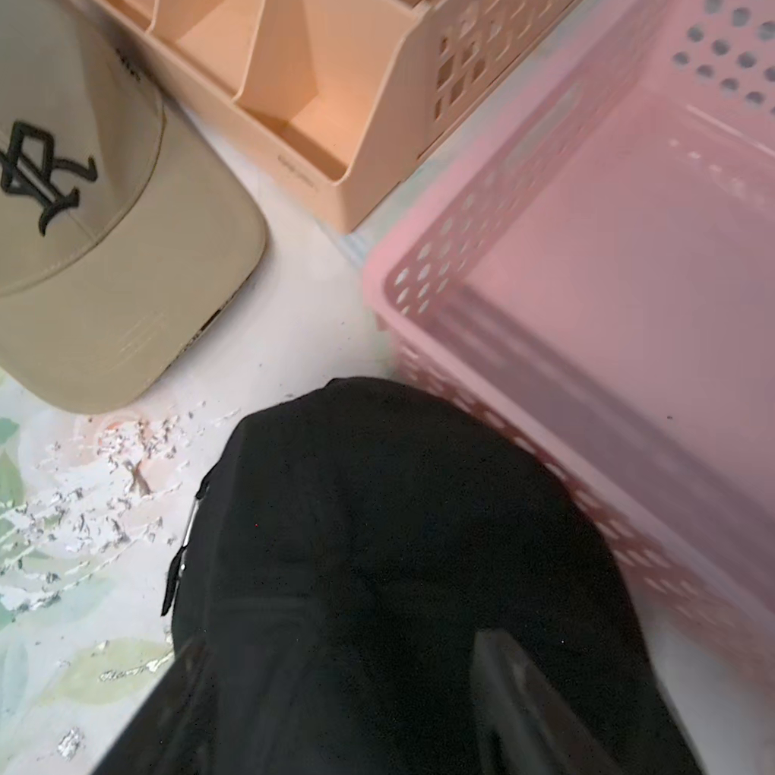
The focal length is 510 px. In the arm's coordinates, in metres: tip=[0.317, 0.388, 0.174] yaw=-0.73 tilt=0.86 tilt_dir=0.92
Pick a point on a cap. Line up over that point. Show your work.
Cap: at (4, 171)
Spot straight below the gripper: (366, 618)
Error right in the picture ≈ -0.169 m
Error up in the picture ≈ 0.183 m
Picture right, in the arm's axes = (cos(yaw), sin(yaw)) = (cos(-0.73), sin(-0.73)) = (0.745, -0.667)
Picture up, in the arm's axes = (-sin(yaw), cos(yaw)) = (0.667, 0.745)
Move = error right × picture right + error up × picture up = -0.169 × (0.745, -0.667) + 0.183 × (0.667, 0.745) = (-0.004, 0.249) m
Goal = tip + move = (0.317, 0.388) + (-0.004, 0.249) = (0.313, 0.637) m
Length of the move = √((-0.004)² + 0.249²) = 0.249 m
Lined up before the move (within 0.02 m)? 0.249 ≥ 0.02, so no
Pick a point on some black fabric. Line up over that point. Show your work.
Black fabric: at (384, 532)
Spot straight below the gripper: (366, 618)
Error right in the picture ≈ 0.010 m
Error up in the picture ≈ 0.026 m
Picture right, in the arm's axes = (cos(yaw), sin(yaw)) = (cos(-0.73), sin(-0.73)) = (0.745, -0.667)
Picture up, in the arm's axes = (-sin(yaw), cos(yaw)) = (0.667, 0.745)
Move = error right × picture right + error up × picture up = 0.010 × (0.745, -0.667) + 0.026 × (0.667, 0.745) = (0.025, 0.013) m
Goal = tip + move = (0.317, 0.388) + (0.025, 0.013) = (0.342, 0.401) m
Length of the move = √(0.025² + 0.013²) = 0.028 m
Lined up before the move (within 0.02 m)? 0.028 ≥ 0.02, so no
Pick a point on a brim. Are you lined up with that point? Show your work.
Brim: at (86, 336)
Spot straight below the gripper: (366, 618)
Error right in the picture ≈ -0.149 m
Error up in the picture ≈ 0.128 m
Picture right, in the arm's axes = (cos(yaw), sin(yaw)) = (cos(-0.73), sin(-0.73)) = (0.745, -0.667)
Picture up, in the arm's axes = (-sin(yaw), cos(yaw)) = (0.667, 0.745)
Move = error right × picture right + error up × picture up = -0.149 × (0.745, -0.667) + 0.128 × (0.667, 0.745) = (-0.026, 0.195) m
Goal = tip + move = (0.317, 0.388) + (-0.026, 0.195) = (0.291, 0.583) m
Length of the move = √((-0.026)² + 0.195²) = 0.197 m
Lined up (within 0.02 m)? 0.197 ≥ 0.02, so no
